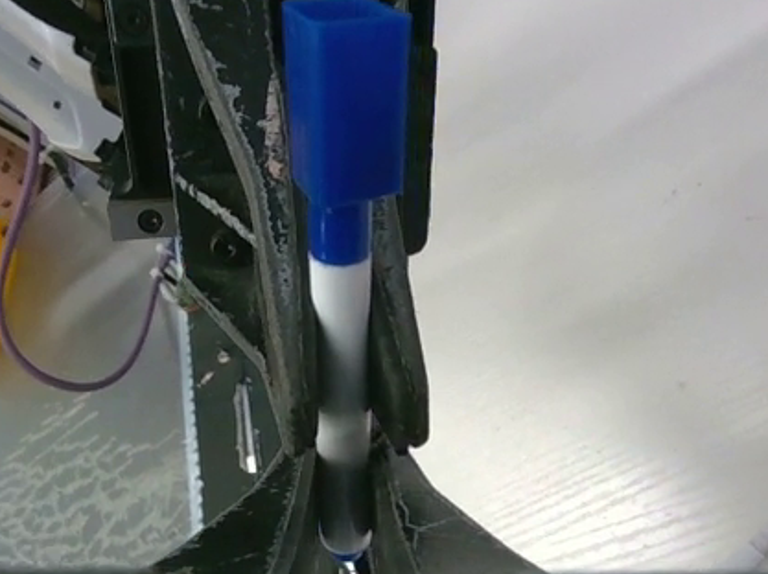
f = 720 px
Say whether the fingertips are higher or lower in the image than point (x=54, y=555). higher
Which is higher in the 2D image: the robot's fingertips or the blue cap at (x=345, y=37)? the blue cap at (x=345, y=37)
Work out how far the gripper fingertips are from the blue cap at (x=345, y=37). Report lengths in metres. about 0.086 m
